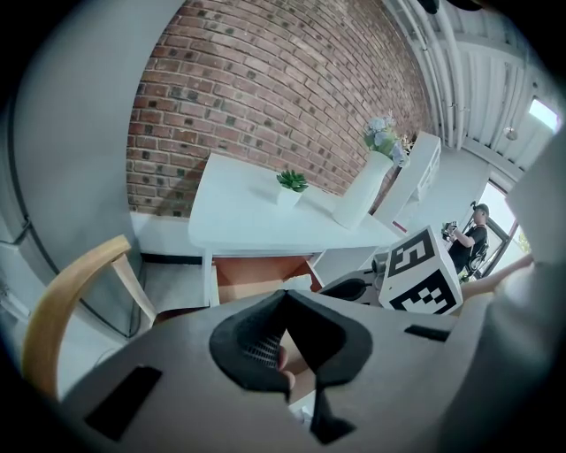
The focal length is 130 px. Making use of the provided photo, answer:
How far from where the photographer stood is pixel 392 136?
25.9 cm

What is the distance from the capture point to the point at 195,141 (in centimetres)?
48.9

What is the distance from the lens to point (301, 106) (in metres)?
0.58

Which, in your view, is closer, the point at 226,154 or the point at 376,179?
the point at 376,179

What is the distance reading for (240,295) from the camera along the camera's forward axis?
337 mm

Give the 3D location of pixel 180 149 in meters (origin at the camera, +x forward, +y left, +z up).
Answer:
(0.481, 0.482, 0.350)

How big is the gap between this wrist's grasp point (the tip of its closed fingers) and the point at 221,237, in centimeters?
10.0

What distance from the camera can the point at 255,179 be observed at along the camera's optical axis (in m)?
0.43

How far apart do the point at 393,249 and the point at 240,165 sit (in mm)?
596

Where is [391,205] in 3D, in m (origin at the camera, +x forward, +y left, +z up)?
(1.335, -1.268, 0.231)

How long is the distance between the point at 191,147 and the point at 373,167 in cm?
73.8

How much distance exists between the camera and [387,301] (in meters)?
0.09

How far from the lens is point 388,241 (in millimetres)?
556

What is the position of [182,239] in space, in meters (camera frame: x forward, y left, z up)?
(0.715, 0.636, -0.089)

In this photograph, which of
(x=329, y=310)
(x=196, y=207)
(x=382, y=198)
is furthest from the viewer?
(x=382, y=198)

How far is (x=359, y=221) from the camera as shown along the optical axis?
38.8 cm

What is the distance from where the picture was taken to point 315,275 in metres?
0.39

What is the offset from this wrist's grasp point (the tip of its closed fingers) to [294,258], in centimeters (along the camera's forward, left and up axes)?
(27.8, -2.0, -4.6)

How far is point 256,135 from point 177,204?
567 millimetres

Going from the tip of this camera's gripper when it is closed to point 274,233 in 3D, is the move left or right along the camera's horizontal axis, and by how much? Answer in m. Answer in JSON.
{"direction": "left", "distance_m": 0.024}

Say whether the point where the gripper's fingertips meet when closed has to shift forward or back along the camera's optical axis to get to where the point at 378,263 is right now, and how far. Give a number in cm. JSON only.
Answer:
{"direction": "forward", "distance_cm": 3.3}

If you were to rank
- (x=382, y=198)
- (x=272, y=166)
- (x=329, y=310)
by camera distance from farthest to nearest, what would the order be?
(x=382, y=198)
(x=272, y=166)
(x=329, y=310)

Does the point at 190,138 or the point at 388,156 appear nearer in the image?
the point at 388,156

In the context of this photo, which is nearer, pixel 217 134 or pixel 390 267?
pixel 390 267

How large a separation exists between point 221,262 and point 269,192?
22.0 cm

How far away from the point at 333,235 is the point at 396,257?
179 millimetres

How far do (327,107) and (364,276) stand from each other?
2.971 ft
